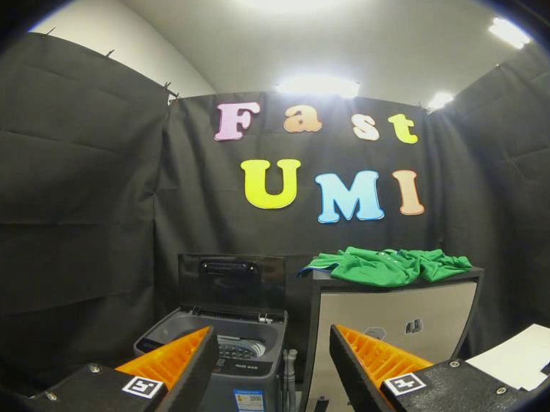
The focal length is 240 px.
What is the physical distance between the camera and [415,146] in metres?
1.31

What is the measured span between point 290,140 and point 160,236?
0.93 metres

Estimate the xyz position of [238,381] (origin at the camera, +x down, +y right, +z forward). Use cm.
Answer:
(40.4, -7.7, 34.7)

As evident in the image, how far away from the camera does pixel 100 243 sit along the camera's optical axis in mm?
739

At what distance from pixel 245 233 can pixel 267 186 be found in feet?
1.02

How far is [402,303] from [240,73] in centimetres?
277.3

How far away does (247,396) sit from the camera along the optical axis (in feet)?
1.12

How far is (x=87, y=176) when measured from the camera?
705mm

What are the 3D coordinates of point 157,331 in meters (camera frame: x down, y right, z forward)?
(0.399, -0.339, 0.522)

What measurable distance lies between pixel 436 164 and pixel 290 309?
1350mm

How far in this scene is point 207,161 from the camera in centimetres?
123.0

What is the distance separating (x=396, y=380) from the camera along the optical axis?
5.7 centimetres

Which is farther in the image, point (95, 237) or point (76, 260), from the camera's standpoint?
point (95, 237)

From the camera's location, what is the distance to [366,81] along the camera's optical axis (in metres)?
2.31

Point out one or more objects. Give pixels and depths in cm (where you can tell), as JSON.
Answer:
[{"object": "hose", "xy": [290, 380]}, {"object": "white flat board", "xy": [527, 355]}, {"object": "small grey top-loading washing machine", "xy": [235, 387], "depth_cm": 34.4}, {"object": "taller cabinet", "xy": [387, 337]}, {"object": "crumpled green garment", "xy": [390, 265], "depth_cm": 44.0}]

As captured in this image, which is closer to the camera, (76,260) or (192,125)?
(76,260)

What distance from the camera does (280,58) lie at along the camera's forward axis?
6.702 feet

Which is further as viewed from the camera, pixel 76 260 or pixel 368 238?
pixel 368 238
